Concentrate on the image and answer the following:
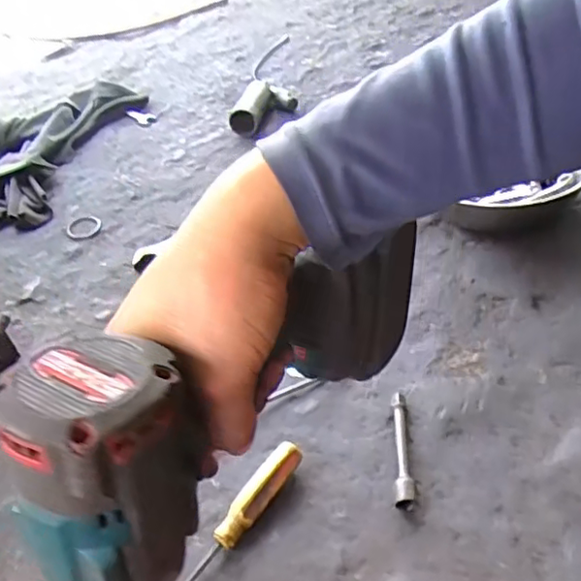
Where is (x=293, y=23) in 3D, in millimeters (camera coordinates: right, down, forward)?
(7, -638, 1501)

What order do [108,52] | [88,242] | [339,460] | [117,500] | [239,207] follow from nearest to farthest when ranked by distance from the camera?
[117,500] < [239,207] < [339,460] < [88,242] < [108,52]

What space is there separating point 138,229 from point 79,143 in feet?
0.986

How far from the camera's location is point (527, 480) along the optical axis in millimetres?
600

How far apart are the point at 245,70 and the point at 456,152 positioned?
1.184 meters

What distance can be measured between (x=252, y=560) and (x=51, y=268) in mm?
572

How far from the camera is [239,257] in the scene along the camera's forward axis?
0.249 metres

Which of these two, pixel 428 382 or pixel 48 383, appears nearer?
pixel 48 383

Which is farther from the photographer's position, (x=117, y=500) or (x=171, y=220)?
(x=171, y=220)

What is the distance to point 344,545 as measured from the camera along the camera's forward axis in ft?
1.881

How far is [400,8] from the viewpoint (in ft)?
5.059

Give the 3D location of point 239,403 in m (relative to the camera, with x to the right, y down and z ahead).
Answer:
(-0.021, 0.047, 0.260)

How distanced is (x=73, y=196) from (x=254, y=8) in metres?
0.825

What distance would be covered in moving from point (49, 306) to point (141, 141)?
1.411ft

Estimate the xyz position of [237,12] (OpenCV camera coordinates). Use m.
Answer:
(-0.137, -0.715, 1.615)

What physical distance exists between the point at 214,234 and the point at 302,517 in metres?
0.429

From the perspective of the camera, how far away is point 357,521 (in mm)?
590

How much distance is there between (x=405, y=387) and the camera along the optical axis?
695 millimetres

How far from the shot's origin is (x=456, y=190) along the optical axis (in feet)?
0.895

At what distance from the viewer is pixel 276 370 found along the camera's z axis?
307mm

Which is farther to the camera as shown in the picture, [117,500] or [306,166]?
[306,166]

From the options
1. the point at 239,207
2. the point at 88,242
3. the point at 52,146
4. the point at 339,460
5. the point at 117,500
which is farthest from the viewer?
the point at 52,146

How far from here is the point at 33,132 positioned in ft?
3.937
